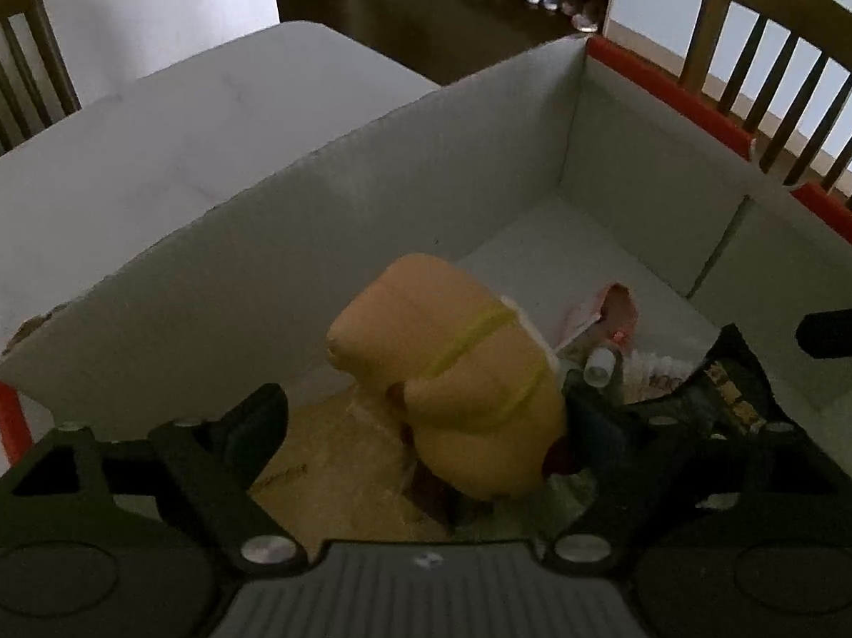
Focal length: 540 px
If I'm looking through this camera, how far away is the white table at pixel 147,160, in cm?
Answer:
around 33.5 cm
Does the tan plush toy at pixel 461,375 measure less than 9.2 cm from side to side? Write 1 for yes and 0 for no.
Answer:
1
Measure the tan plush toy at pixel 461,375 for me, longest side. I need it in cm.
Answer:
around 6.3 cm
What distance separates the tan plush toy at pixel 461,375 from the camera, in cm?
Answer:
around 12.4 cm
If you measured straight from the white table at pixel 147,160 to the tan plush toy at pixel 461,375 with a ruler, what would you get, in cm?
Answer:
around 31.0 cm
